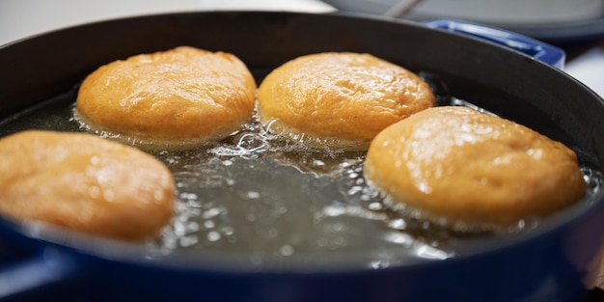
<question>Quick one: depth of the golden brown donut at (474,167)?
A) 18 cm
B) 9 cm
C) 38 cm</question>
<answer>C) 38 cm</answer>
<question>From end to end, how long is the golden brown donut at (474,167)?
A) 21 cm
B) 14 cm
C) 6 cm
D) 9 cm</question>
<answer>D) 9 cm</answer>
